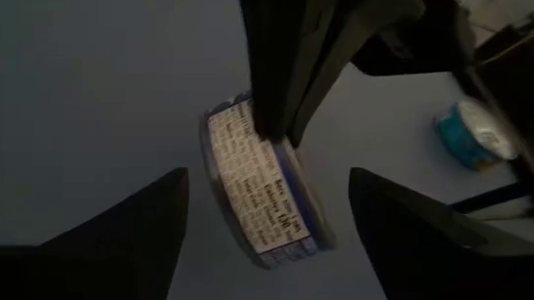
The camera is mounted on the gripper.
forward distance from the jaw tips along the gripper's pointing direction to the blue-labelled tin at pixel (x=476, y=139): 22.2 centimeters.
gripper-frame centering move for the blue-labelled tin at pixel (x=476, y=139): 24.9 centimeters to the right, 7.9 centimeters down.
